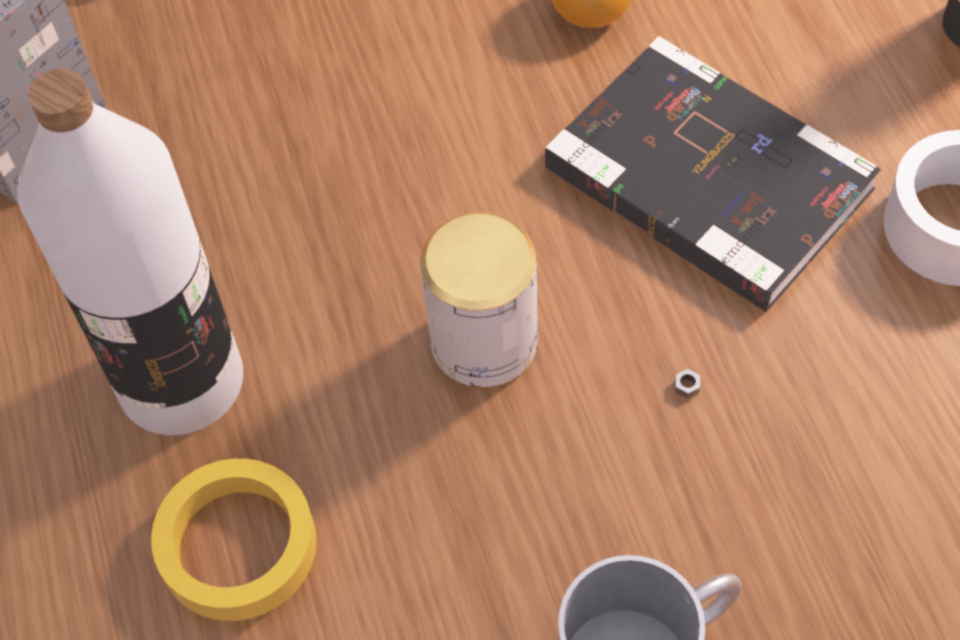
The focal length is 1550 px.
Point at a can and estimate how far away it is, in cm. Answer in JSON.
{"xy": [480, 298], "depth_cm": 96.6}
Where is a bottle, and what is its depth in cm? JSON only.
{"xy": [128, 259], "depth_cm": 87.0}
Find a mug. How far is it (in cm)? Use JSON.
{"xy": [641, 602], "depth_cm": 95.2}
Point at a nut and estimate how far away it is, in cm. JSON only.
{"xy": [690, 377], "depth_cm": 105.1}
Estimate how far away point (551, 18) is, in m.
1.227
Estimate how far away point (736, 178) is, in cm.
111.1
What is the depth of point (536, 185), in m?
1.144
